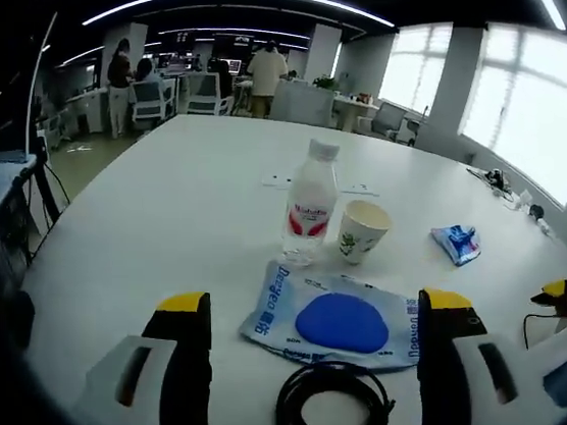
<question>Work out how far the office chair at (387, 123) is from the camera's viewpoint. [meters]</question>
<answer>2.907 m</answer>
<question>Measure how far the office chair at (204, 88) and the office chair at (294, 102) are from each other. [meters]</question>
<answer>1.376 m</answer>
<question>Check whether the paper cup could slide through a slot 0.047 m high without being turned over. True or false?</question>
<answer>False</answer>
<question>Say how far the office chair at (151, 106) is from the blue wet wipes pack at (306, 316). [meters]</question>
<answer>2.862 m</answer>
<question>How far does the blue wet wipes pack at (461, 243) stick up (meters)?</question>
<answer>0.036 m</answer>
